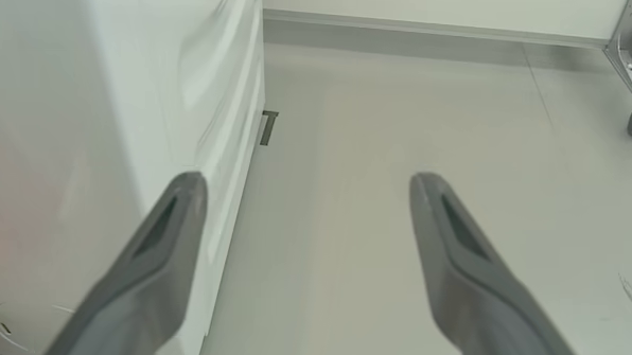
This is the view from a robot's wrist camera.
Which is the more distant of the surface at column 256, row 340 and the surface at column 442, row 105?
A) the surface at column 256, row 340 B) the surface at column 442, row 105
B) the surface at column 442, row 105
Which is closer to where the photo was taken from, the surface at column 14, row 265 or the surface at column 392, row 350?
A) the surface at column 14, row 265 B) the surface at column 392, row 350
A) the surface at column 14, row 265
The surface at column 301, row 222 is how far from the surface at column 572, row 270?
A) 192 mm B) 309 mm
B) 309 mm
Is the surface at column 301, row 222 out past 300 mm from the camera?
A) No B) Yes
B) Yes
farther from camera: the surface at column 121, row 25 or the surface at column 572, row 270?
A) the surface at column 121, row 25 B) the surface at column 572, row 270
B) the surface at column 572, row 270
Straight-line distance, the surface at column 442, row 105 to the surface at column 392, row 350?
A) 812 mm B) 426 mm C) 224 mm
B) 426 mm
